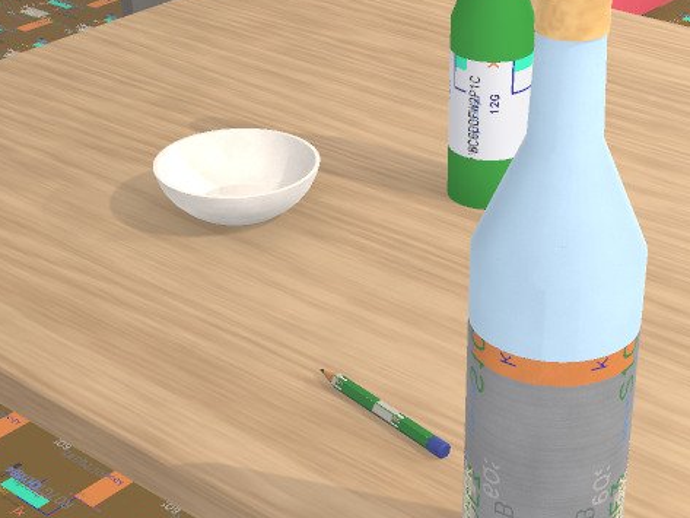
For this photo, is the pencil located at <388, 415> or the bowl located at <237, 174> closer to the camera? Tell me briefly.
I'd say the pencil.
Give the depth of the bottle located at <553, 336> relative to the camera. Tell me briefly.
Looks like 61.1 centimeters.
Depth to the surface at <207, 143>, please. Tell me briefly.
Around 111.3 centimeters.
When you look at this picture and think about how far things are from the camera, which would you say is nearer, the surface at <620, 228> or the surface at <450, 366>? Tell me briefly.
I'd say the surface at <620, 228>.
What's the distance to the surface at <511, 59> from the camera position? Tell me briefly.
Its depth is about 102.2 centimeters.
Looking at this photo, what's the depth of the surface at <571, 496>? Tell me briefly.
Maybe 65.1 centimeters.
